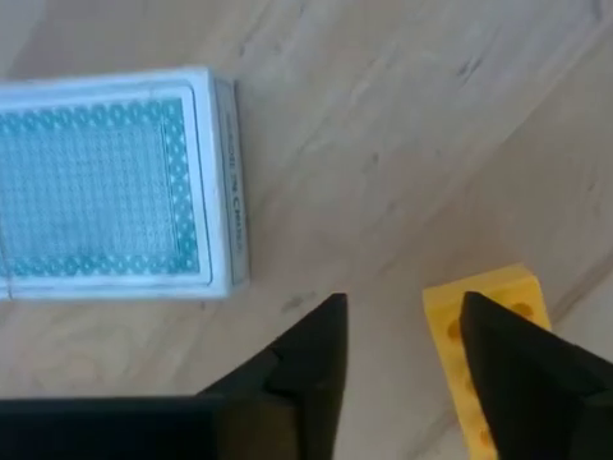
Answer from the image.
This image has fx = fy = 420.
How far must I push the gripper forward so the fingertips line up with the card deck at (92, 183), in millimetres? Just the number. 27
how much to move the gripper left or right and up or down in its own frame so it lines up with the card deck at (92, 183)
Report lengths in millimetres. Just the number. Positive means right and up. (-93, 27)
